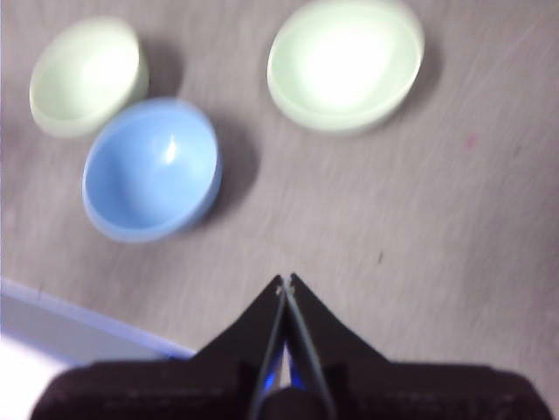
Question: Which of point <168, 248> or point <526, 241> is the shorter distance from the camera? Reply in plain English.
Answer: Point <526, 241> is nearer the lens.

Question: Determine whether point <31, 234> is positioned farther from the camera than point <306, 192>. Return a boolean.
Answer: True

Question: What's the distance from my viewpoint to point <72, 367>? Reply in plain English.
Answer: Estimated at 38.4cm.

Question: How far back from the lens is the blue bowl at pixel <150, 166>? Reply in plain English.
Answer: Its depth is about 42.3cm.

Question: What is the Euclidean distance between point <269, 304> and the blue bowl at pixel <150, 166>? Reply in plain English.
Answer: It comes to 35.3cm.

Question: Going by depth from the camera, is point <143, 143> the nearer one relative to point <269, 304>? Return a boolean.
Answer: False

